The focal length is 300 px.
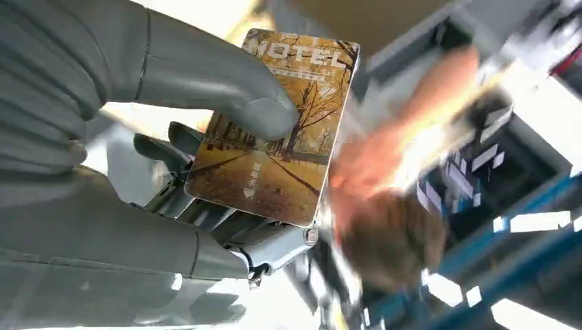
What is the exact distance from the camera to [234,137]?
4.95 inches

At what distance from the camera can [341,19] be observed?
0.356m

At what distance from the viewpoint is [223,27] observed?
0.465 meters

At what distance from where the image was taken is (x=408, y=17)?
33.6 cm

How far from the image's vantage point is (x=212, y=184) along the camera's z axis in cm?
12.2

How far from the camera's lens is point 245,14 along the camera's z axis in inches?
18.55

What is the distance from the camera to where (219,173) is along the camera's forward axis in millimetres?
123

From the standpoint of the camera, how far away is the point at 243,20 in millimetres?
477

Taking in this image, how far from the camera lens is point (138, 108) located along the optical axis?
1.590 ft
